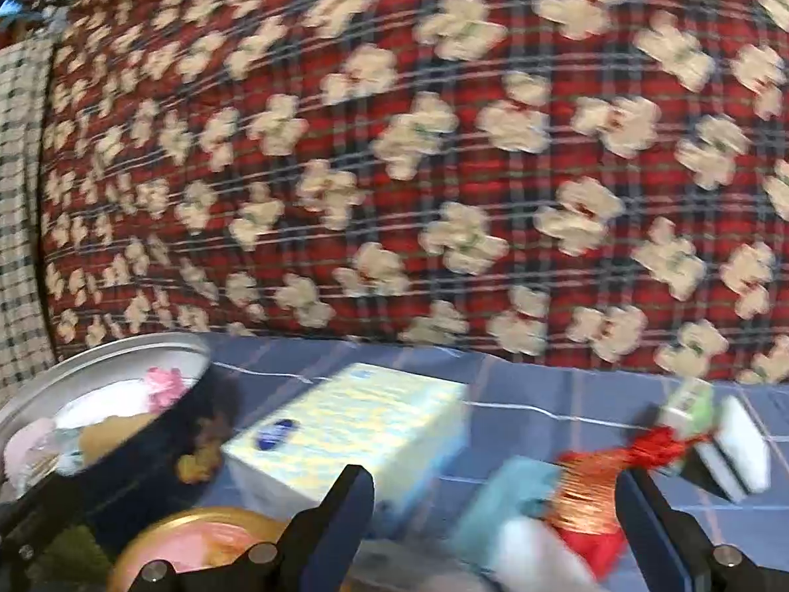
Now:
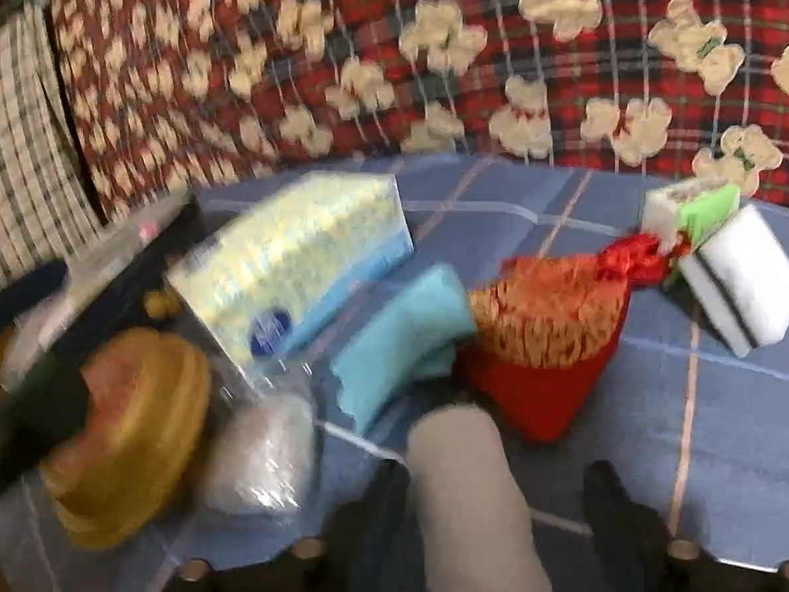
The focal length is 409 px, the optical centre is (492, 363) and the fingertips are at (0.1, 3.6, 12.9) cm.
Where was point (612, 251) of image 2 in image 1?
[640, 443]
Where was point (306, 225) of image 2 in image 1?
[405, 421]
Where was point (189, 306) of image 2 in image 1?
[275, 484]
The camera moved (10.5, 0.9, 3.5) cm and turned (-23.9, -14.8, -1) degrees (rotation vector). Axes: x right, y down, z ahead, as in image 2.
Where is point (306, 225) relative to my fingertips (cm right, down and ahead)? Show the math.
Same point in image 1: (405, 421)
Lens distortion: too large to triangulate
Depth by eye ≈ 18.2 cm
Right of the camera ≈ -9.4 cm
Down from the camera ≈ -6.9 cm
From the fingertips = (right, down, depth) − fingertips = (-9.4, -6.9, 18.2) − (0.1, 3.6, 12.9) = (-9.5, -10.5, 5.3) cm
Between the fingers? no
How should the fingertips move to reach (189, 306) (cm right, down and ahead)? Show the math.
Same point in image 1: (275, 484)
Lens distortion: too large to triangulate
Depth by eye ≈ 16.2 cm
Right of the camera ≈ -15.2 cm
Down from the camera ≈ -2.9 cm
From the fingertips = (right, down, depth) − fingertips = (-15.2, -2.9, 16.2) − (0.1, 3.6, 12.9) = (-15.3, -6.5, 3.3) cm
Between the fingers? no
